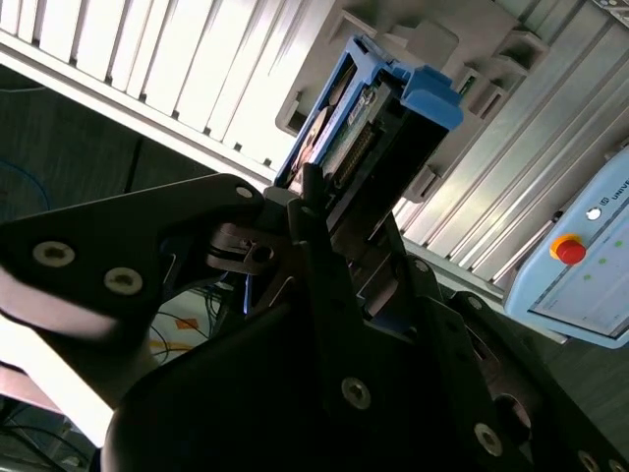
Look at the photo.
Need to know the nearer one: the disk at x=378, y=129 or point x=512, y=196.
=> the disk at x=378, y=129
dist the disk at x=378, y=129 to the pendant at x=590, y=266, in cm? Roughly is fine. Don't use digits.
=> fifty-one centimetres
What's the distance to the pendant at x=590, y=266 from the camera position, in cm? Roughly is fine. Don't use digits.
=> fifty centimetres
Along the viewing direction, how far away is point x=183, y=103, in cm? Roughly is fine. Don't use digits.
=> forty-four centimetres
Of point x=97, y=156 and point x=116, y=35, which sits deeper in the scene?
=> point x=97, y=156
